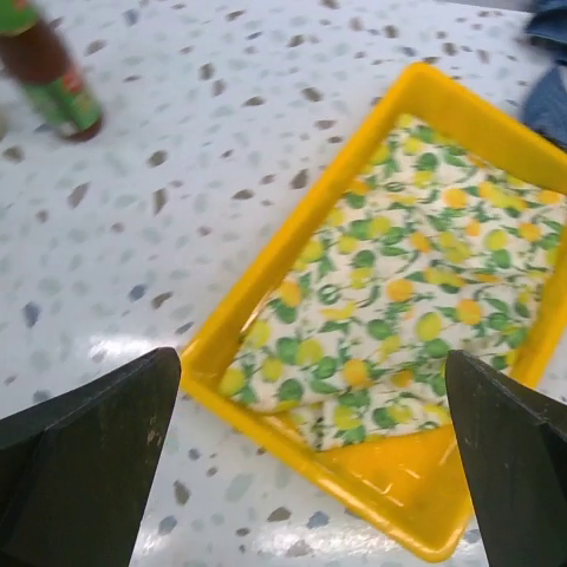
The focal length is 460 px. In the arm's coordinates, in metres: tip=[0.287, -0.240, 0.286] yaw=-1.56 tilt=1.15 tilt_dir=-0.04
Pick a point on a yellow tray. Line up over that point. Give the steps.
Yellow tray: at (403, 483)
Spot straight below the gripper: (289, 406)
Error right in the picture ≈ 0.100 m
Error up in the picture ≈ -0.062 m
Picture right, in the arm's axes = (cos(yaw), sin(yaw)) = (cos(-1.56), sin(-1.56)) = (0.011, -1.000)
Picture up, in the arm's axes = (-sin(yaw), cos(yaw)) = (1.000, 0.011)
Move = error right * picture right + error up * picture up = 0.100 * (0.011, -1.000) + (-0.062) * (1.000, 0.011) = (-0.061, -0.101) m
Goal = tip + move = (0.287, -0.240) + (-0.061, -0.101) = (0.226, -0.341) m
Length of the move = sqrt((-0.061)^2 + (-0.101)^2) = 0.118 m
Lined up already (within 0.02 m)? 0.118 >= 0.02, so no
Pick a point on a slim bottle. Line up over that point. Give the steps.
Slim bottle: at (33, 53)
Spot straight below the gripper: (289, 406)
Error right in the picture ≈ -0.200 m
Error up in the picture ≈ 0.248 m
Picture right, in the arm's axes = (cos(yaw), sin(yaw)) = (cos(-1.56), sin(-1.56)) = (0.011, -1.000)
Picture up, in the arm's axes = (-sin(yaw), cos(yaw)) = (1.000, 0.011)
Move = error right * picture right + error up * picture up = -0.200 * (0.011, -1.000) + 0.248 * (1.000, 0.011) = (0.246, 0.203) m
Goal = tip + move = (0.287, -0.240) + (0.246, 0.203) = (0.533, -0.037) m
Length of the move = sqrt(0.246^2 + 0.203^2) = 0.319 m
Lined up already (within 0.02 m)? 0.319 >= 0.02, so no
